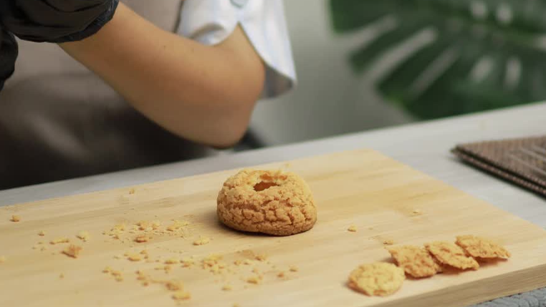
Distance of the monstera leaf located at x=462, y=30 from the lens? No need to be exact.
The depth is 2.2 m.

